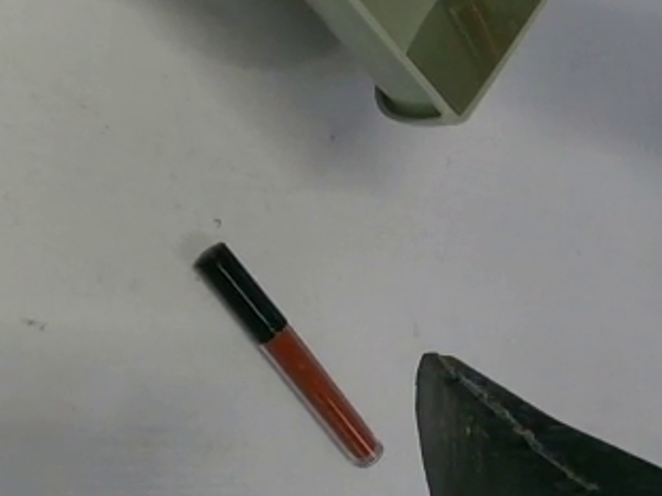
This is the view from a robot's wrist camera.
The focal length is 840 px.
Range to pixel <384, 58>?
Around 0.249 meters.
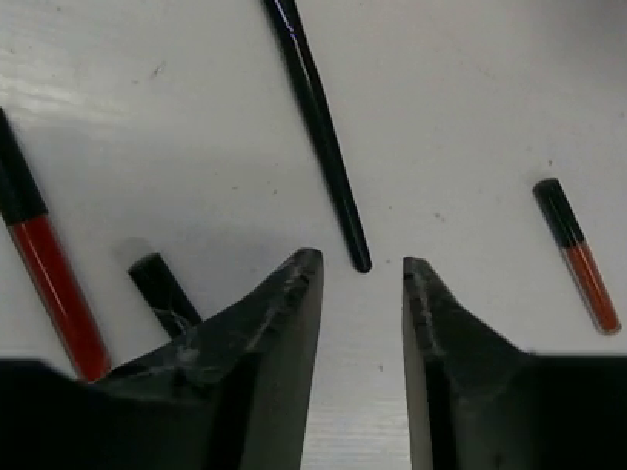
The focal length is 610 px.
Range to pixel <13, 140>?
Around 0.208 meters.
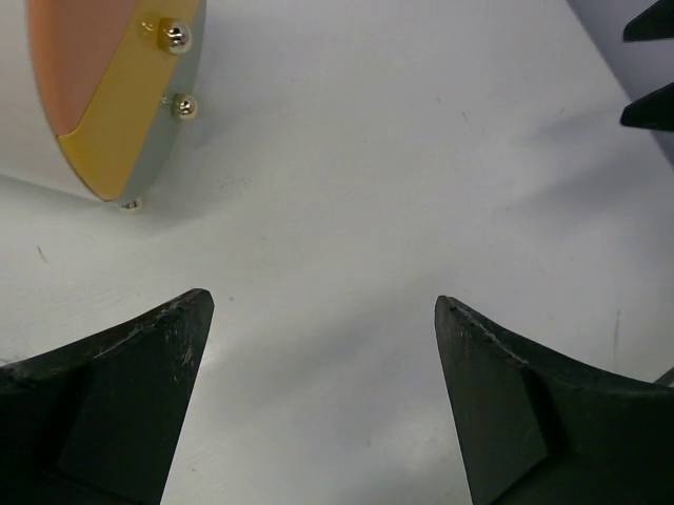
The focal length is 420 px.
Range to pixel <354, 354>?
Around 0.385 meters.
